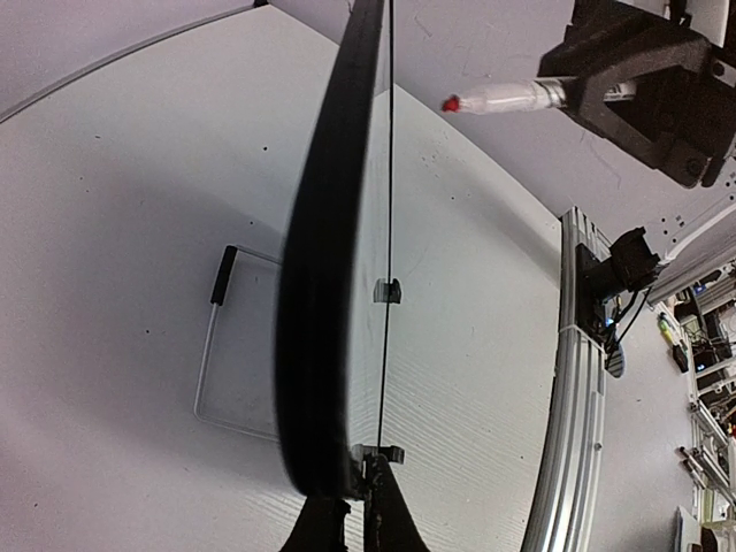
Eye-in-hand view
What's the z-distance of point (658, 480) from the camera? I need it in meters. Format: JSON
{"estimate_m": 0.471}
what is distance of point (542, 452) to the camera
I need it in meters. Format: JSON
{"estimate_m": 0.390}
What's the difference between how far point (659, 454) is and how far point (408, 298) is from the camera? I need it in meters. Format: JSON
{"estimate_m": 0.093}
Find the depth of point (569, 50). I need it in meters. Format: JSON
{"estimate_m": 0.108}
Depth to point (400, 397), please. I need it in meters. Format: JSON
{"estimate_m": 0.348}
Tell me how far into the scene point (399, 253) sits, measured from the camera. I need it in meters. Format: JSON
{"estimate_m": 0.438}
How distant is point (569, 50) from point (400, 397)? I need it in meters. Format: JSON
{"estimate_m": 0.311}
